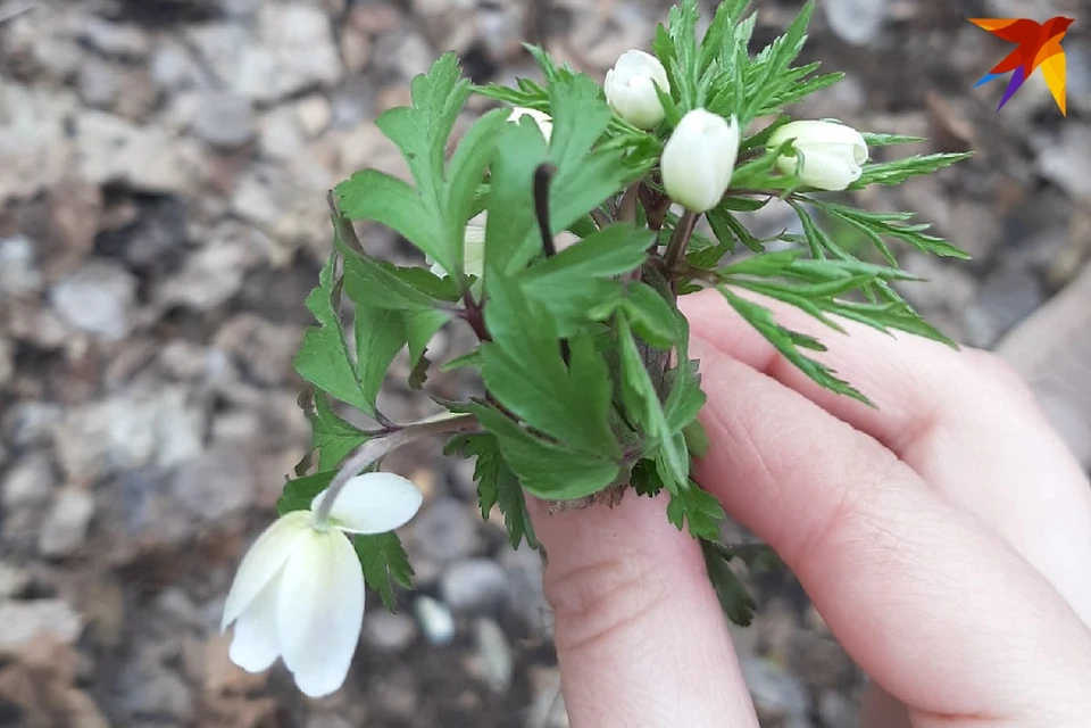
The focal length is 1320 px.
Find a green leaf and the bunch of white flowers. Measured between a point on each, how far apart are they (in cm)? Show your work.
Green leaf: at (569, 176), depth: about 14.3 cm
Bunch of white flowers: at (318, 546), depth: about 14.7 cm
Gap across the image: about 4.9 cm
Depth gap = 14.7 - 14.3 = 0.4 cm
Total distance = sqrt(gap across the image^2 + depth gap^2) = sqrt(4.9^2 + 0.4^2) = 4.9 cm
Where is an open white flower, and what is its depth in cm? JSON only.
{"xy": [311, 584], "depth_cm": 14.5}
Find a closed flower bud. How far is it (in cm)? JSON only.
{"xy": [700, 159], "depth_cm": 13.7}
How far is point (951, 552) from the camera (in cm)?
18.0
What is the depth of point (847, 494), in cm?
19.3
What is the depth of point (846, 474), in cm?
19.3
